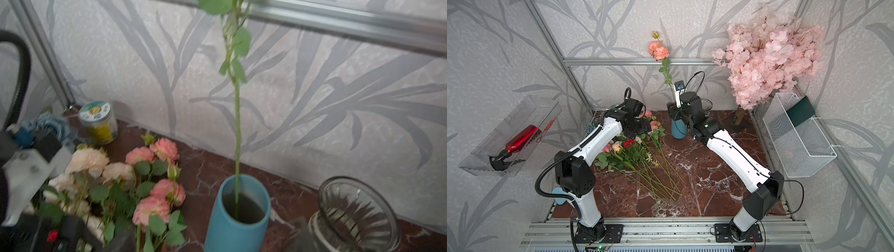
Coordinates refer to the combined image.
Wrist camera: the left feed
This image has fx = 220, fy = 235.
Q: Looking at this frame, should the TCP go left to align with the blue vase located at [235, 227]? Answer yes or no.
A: no
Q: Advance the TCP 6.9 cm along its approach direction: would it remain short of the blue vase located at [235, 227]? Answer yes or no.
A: yes
